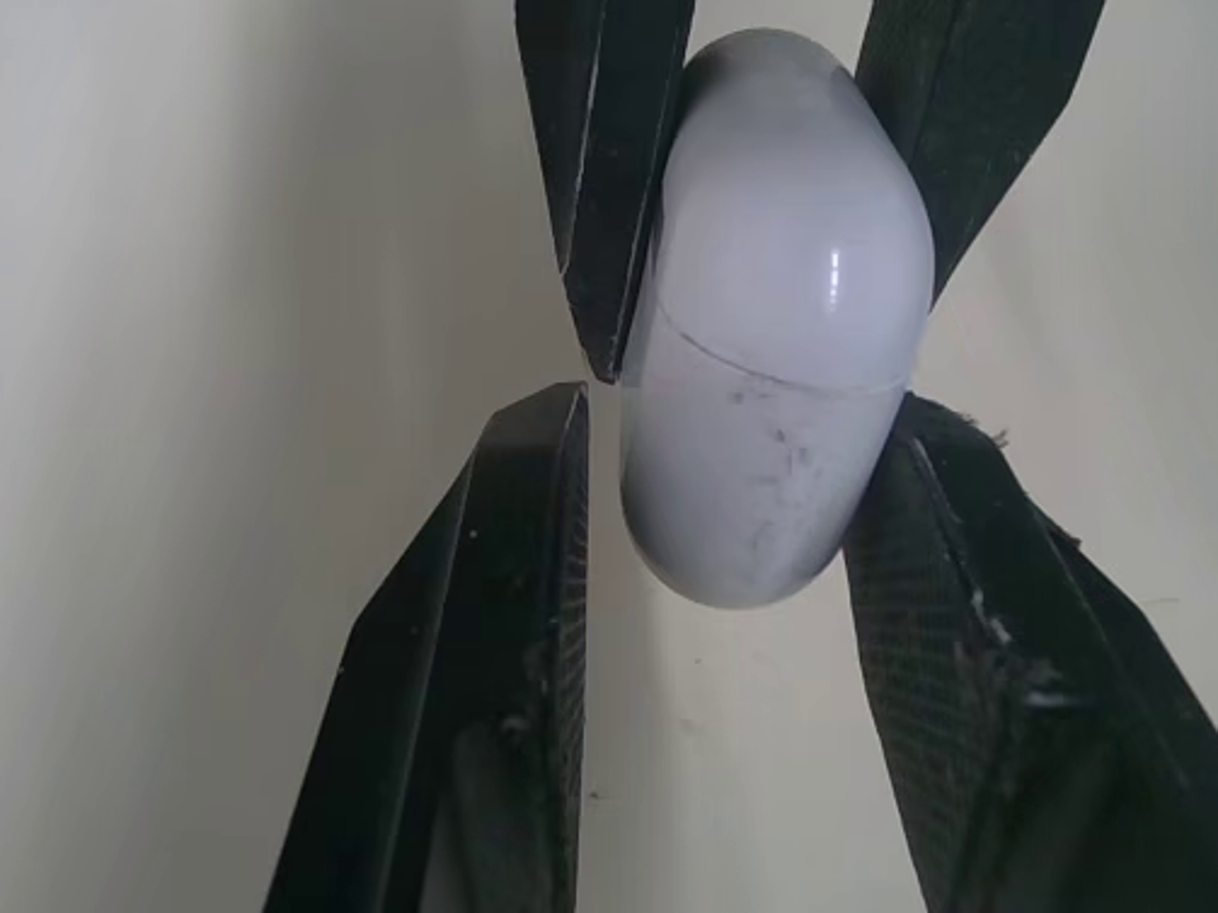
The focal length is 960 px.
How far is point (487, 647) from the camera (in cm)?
6.2
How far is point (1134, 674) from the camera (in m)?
0.06
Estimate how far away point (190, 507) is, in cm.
15.0
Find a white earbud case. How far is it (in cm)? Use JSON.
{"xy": [778, 308], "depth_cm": 6.5}
